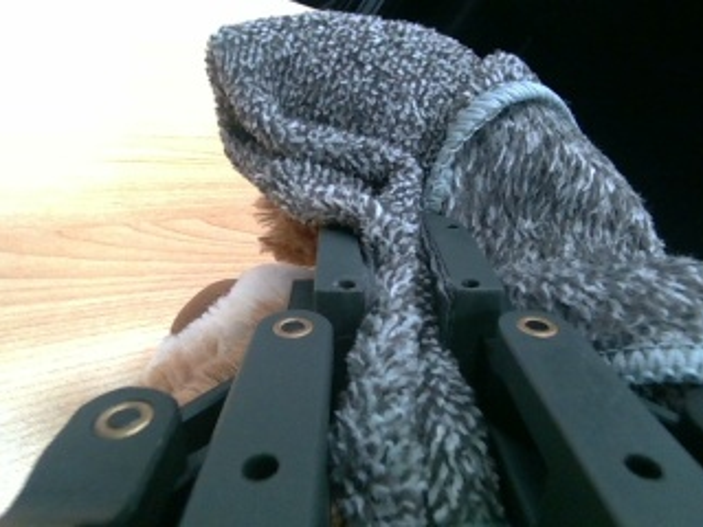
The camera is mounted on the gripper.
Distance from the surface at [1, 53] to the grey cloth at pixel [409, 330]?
approx. 25.3 centimetres

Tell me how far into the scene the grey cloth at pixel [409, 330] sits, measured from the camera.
approx. 8.4 centimetres

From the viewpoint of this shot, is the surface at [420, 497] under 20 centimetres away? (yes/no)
yes

